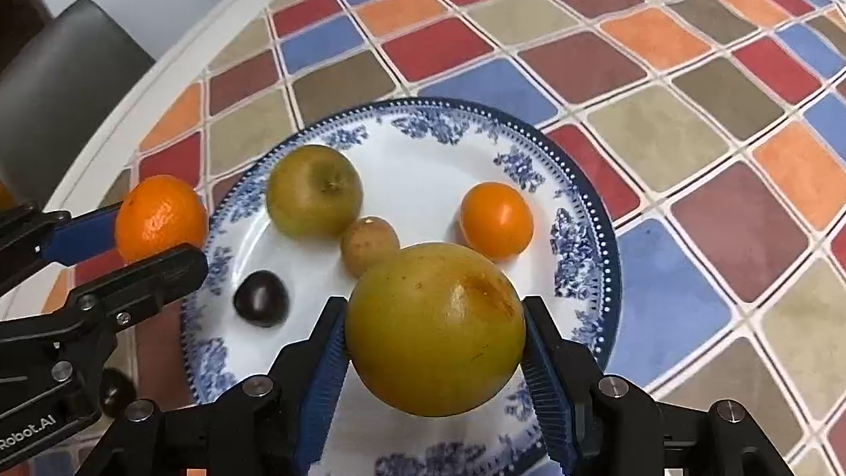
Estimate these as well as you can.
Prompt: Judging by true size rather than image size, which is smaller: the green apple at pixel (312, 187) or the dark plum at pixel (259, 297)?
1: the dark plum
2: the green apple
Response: 1

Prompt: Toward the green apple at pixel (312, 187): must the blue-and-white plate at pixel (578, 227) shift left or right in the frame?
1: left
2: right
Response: 1

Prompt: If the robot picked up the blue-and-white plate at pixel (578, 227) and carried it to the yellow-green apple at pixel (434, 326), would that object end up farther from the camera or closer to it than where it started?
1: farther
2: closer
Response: 2

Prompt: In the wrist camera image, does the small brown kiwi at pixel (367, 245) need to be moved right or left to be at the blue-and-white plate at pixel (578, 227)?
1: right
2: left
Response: 1

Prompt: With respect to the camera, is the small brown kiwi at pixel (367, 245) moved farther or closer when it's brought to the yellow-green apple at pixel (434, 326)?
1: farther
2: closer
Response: 2

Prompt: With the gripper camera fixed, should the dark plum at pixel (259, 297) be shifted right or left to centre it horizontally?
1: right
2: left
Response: 1

